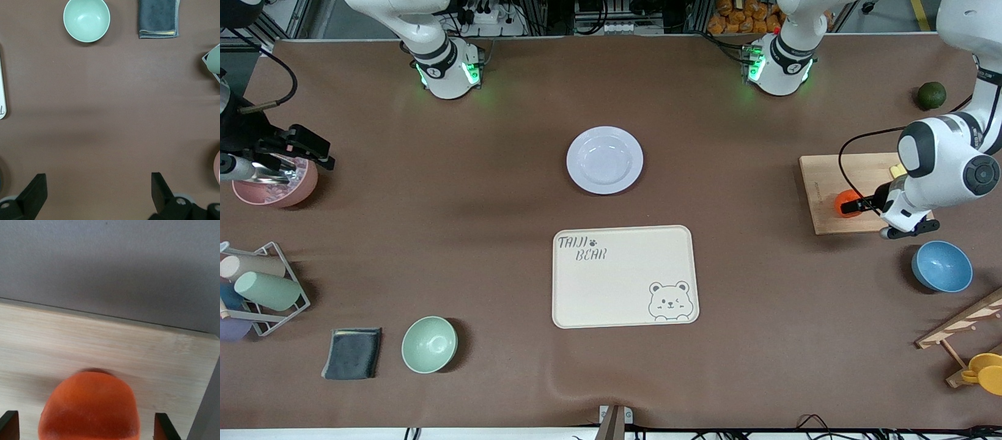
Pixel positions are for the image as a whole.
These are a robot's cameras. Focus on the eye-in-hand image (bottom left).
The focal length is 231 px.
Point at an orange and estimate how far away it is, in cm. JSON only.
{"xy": [88, 421], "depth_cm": 14.4}
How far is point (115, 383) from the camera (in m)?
0.169
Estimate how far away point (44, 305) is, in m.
0.183
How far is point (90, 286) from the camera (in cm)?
17.8
